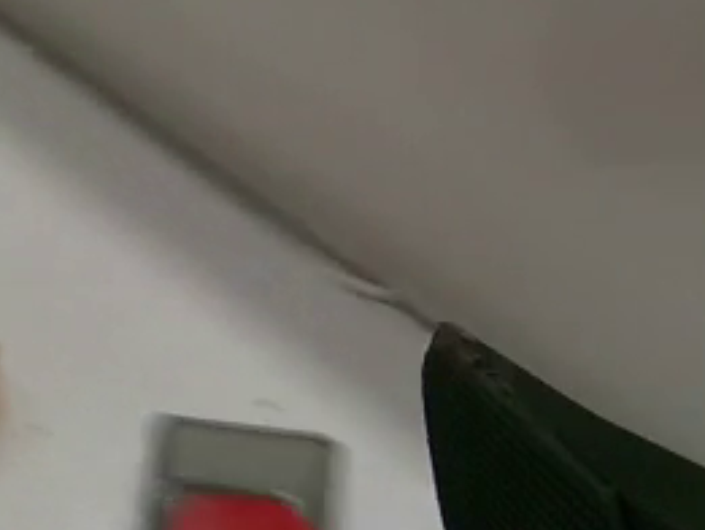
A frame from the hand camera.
From this vantage point, how far off is the surface at (14, 296)? Answer in centimeters. Use a full sentence. The picture puts the surface at (14, 296) at a depth of 55.0 cm.
does the camera sit more than 80 cm from the surface at (522, 60) No
How far apart are the surface at (49, 342) and the surface at (14, 296) in real space, point to point? Answer in centimeters. Use a full sentence. The distance of the surface at (49, 342) from the surface at (14, 296) is about 3.4 cm.
Looking at this photo, what's the depth of the surface at (85, 469)? Answer in centimeters. Tell me briefly. The scene depth at the surface at (85, 469) is 50.9 cm.
The surface at (236, 255) to the surface at (522, 60), how far? Answer in centimeters. Use a full sentence. The 3D distance between the surface at (236, 255) and the surface at (522, 60) comes to 22.3 cm.
